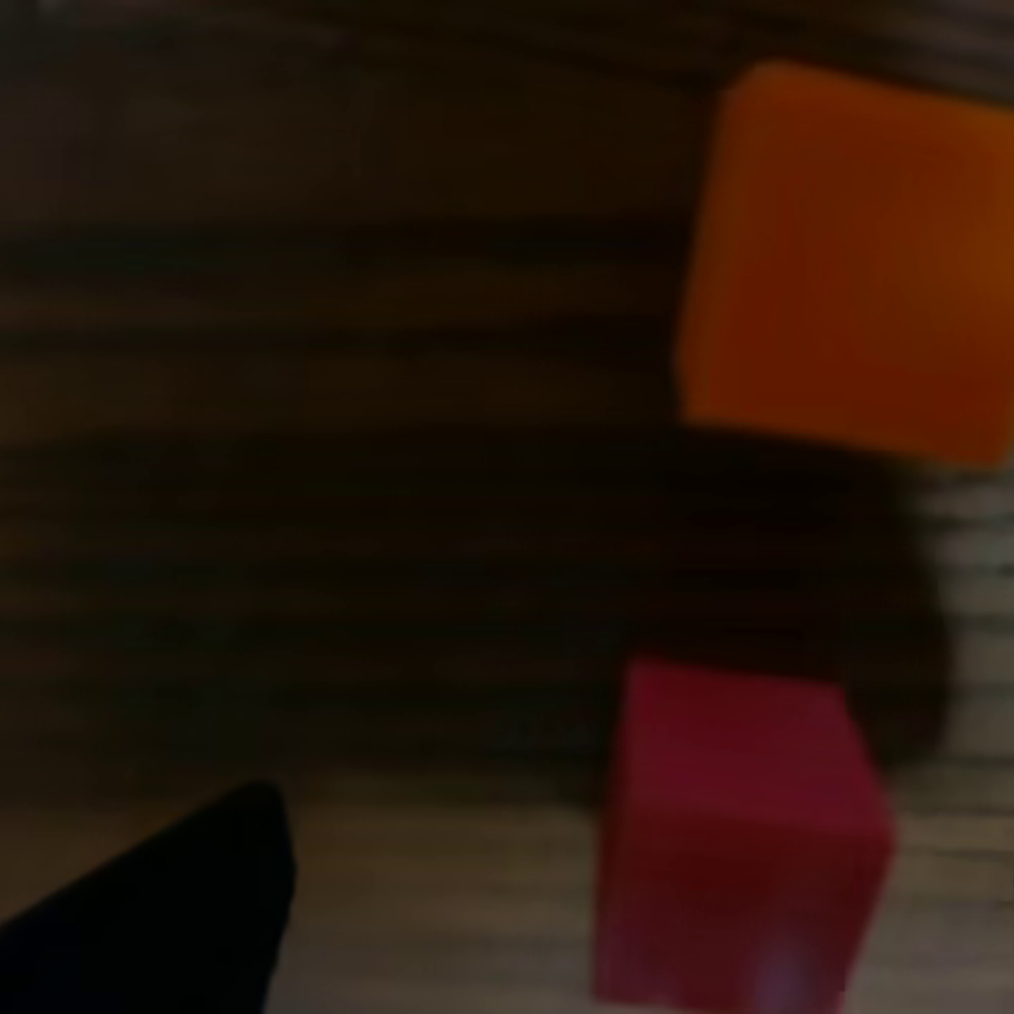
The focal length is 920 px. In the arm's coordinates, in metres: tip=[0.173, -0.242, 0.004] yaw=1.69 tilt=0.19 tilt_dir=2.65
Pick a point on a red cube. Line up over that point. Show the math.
Red cube: pixel (736, 835)
Going straight down, the gripper lands at: (646, 847)
Offset right in the image ≈ 0.007 m
Offset up in the image ≈ 0.011 m
Image right, in the arm's axes = (cos(yaw), sin(yaw)) = (cos(1.69), sin(1.69)) = (-0.119, 0.993)
Image up, in the arm's axes = (-sin(yaw), cos(yaw)) = (-0.993, -0.119)
Move = offset right · image right + offset up · image up = 0.007 · (-0.119, 0.993) + 0.011 · (-0.993, -0.119) = (-0.012, 0.006) m
Target = tip + move = (0.173, -0.242) + (-0.012, 0.006) = (0.161, -0.236) m
Distance to move = √((-0.012)² + 0.006²) = 0.013 m
Lined up before moving (within 0.02 m)? 0.013 < 0.02, so yes
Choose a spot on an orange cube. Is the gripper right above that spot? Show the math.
Orange cube: pixel (891, 260)
Going straight down, the gripper lands at: (646, 847)
Offset right in the image ≈ 0.017 m
Offset up in the image ≈ 0.060 m
Image right, in the arm's axes = (cos(yaw), sin(yaw)) = (cos(1.69), sin(1.69)) = (-0.119, 0.993)
Image up, in the arm's axes = (-sin(yaw), cos(yaw)) = (-0.993, -0.119)
Move = offset right · image right + offset up · image up = 0.017 · (-0.119, 0.993) + 0.060 · (-0.993, -0.119) = (-0.062, 0.010) m
Target = tip + move = (0.173, -0.242) + (-0.062, 0.010) = (0.111, -0.232) m
Distance to move = √((-0.062)² + 0.010²) = 0.063 m
Lined up (within 0.02 m)? 0.063 ≥ 0.02, so no
